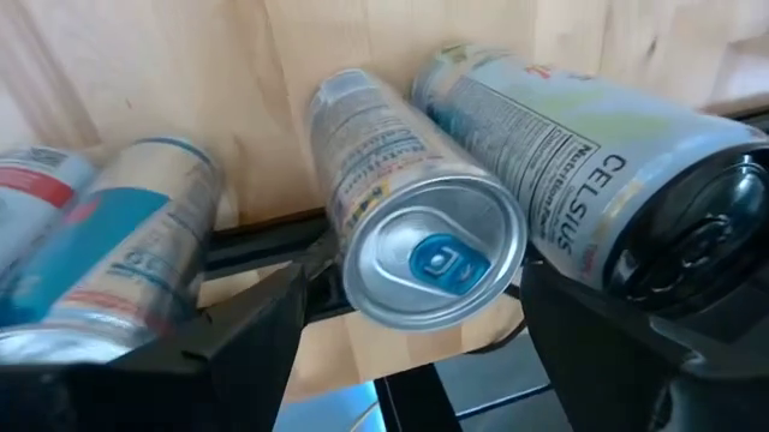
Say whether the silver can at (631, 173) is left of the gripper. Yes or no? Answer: no
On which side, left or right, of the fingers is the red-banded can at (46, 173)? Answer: left
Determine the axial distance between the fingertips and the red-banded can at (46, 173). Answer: 0.067m
